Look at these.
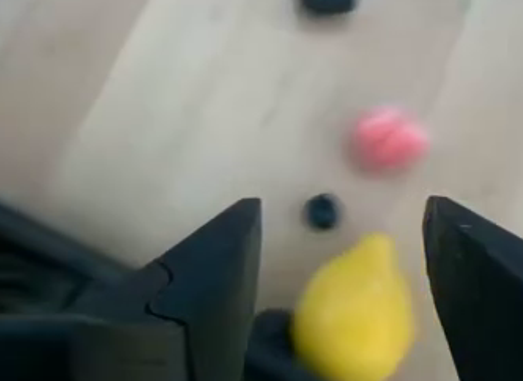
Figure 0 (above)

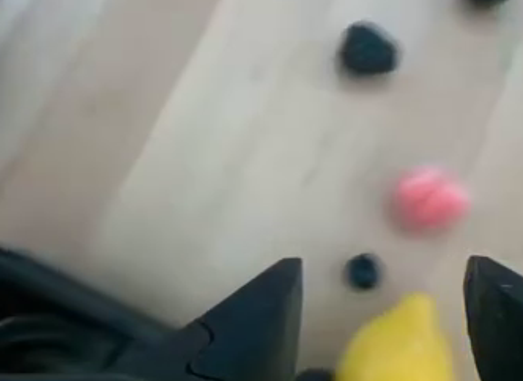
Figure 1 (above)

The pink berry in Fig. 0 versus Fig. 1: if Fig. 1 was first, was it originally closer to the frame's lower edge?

Yes

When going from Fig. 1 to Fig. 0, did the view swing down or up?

Down

